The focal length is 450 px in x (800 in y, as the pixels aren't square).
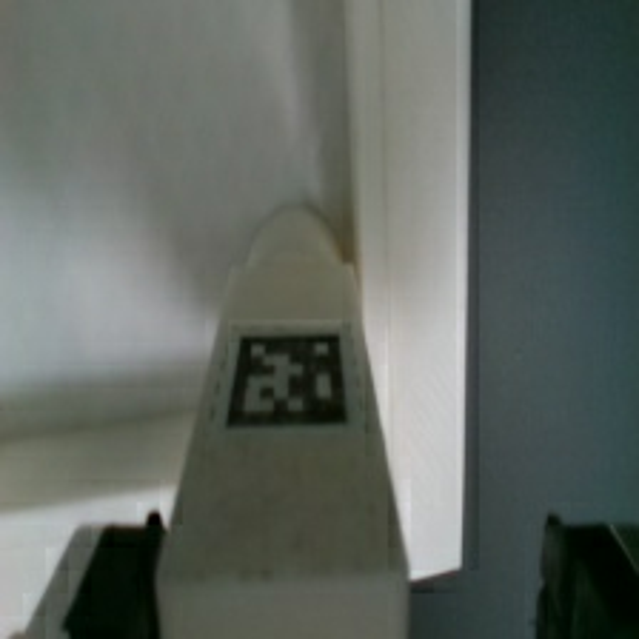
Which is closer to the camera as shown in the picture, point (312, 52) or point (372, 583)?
point (372, 583)

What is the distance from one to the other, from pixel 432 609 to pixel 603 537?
0.107m

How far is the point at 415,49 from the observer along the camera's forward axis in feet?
0.344

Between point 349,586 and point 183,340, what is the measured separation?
9.9 cm

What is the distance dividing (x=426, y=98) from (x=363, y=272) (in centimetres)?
2.8

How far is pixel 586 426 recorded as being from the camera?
162 mm

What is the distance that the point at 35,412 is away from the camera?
0.149 meters

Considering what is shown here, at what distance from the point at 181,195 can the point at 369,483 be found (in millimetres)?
90

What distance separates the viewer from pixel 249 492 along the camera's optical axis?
70 mm

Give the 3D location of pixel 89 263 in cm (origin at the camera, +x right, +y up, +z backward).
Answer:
(-7.2, 0.9, -14.0)

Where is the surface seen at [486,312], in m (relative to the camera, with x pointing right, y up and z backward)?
(0.054, 0.000, -0.151)

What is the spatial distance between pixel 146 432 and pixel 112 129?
0.053 metres

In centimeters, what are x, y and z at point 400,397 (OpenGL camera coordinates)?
(2.1, -1.3, -12.4)

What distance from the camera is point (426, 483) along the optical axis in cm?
13.0

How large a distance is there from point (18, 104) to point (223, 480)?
10.6cm

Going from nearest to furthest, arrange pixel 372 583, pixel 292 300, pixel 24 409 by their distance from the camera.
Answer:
pixel 372 583, pixel 292 300, pixel 24 409

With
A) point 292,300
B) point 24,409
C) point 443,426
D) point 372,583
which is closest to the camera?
point 372,583

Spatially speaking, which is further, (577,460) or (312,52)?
(577,460)

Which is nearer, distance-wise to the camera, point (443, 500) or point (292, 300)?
point (292, 300)

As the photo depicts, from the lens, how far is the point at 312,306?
0.089m

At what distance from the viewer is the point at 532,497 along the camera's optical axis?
16.7 cm

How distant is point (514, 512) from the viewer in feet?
0.551

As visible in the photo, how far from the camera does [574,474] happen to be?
0.166 metres
